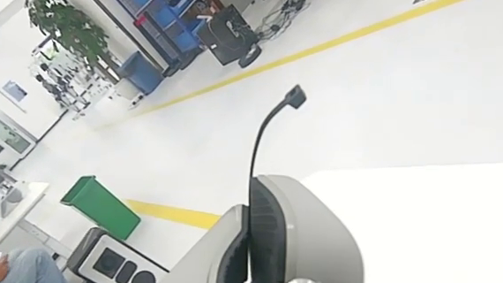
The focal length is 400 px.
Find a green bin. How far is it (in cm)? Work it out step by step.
Location: (90, 197)
Edges: (73, 186), (131, 231)
Size in the image = sqrt((131 - 73)**2 + (231 - 186)**2) = 73 px
Actual size ~ 47.3 cm
Distance from the camera = focal length * actual size / size in the image = 400 * 47.3 / 73 = 259.2 cm
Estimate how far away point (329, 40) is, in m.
2.683
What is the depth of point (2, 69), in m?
6.158
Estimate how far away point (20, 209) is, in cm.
242.3
